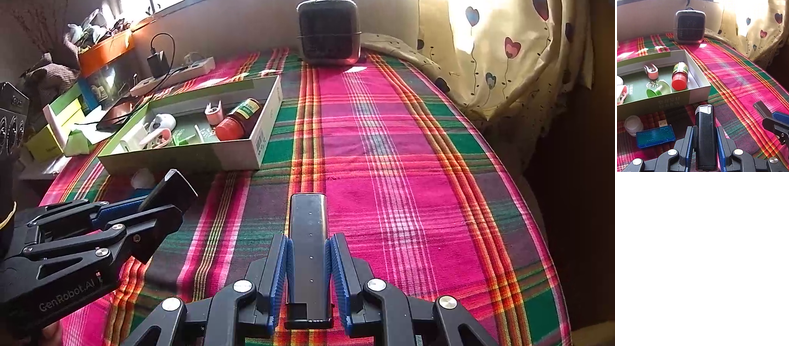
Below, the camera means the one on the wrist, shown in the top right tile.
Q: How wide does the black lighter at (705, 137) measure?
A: 1.8 centimeters
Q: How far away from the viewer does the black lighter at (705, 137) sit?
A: 10.2 centimeters
